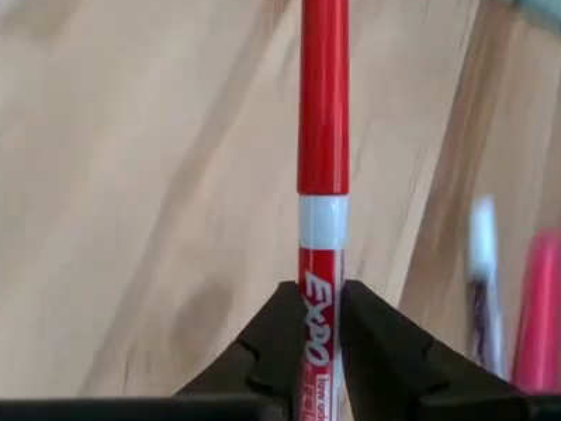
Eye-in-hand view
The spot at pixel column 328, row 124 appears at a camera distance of 4 in.
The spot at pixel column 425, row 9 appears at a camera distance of 9 in.
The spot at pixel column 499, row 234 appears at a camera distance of 7 in.
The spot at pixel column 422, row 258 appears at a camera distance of 7 in.
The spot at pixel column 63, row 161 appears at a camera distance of 7 in.
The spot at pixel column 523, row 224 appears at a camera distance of 7 in.
